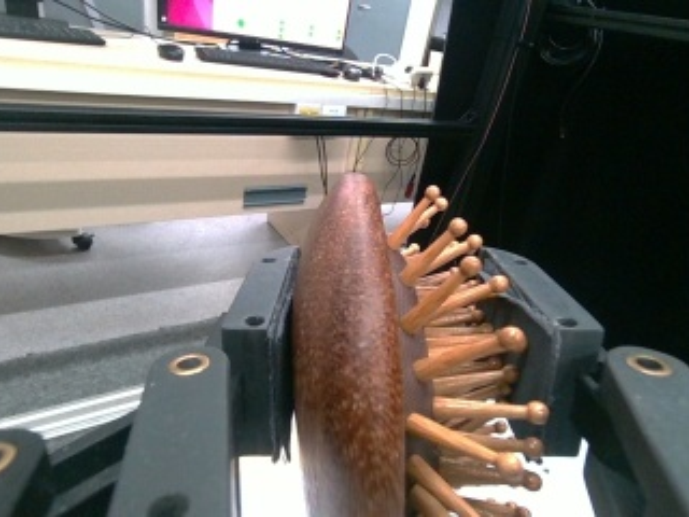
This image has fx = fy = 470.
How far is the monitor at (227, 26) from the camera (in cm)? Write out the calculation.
Real size: about 60.7 cm
Opposite edges: (160, 26), (345, 26)
Size in pixels = 345 - 160 = 185 px
Depth = focal length * real size / size in pixels = 470 * 60.7 / 185 = 154.2 cm
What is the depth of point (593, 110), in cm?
122.9
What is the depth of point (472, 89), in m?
1.268
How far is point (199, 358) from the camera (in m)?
0.073
